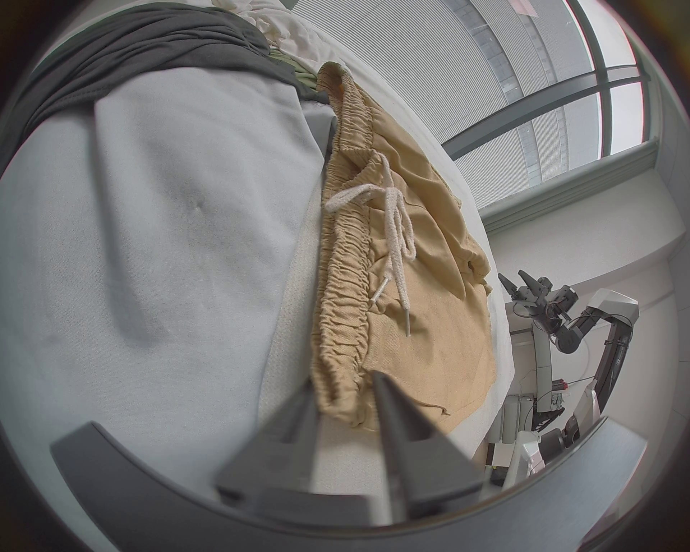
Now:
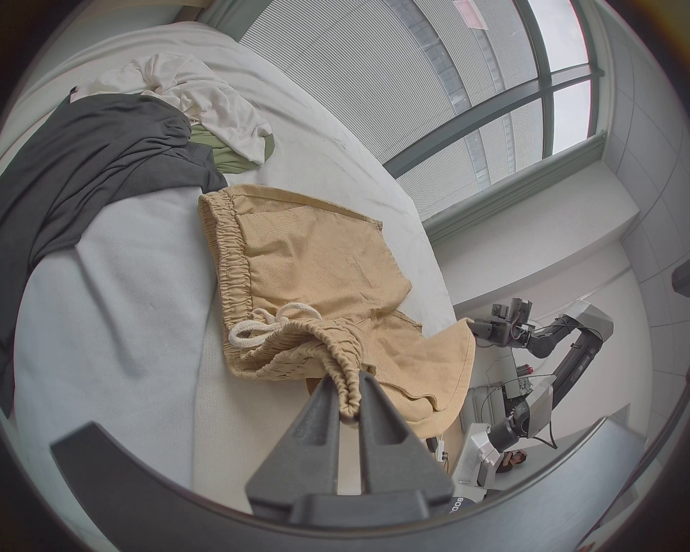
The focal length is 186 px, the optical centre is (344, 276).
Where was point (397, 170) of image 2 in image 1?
[456, 152]
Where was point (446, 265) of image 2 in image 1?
[498, 259]
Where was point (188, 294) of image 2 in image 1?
[268, 205]
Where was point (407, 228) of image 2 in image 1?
[471, 211]
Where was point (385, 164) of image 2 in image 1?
[442, 145]
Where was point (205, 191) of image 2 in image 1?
[296, 93]
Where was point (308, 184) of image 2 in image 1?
hidden
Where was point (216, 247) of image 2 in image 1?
moved
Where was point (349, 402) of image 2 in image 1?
on the gripper
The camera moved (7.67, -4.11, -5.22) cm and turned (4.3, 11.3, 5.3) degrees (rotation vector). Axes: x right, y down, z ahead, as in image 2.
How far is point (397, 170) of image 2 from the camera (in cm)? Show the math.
Match in image 1: (456, 152)
Lens distortion: too large to triangulate
Estimated depth ≈ 130.6 cm
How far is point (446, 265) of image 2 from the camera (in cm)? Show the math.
Match in image 1: (498, 259)
Lens distortion: too large to triangulate
Estimated depth ≈ 194.3 cm
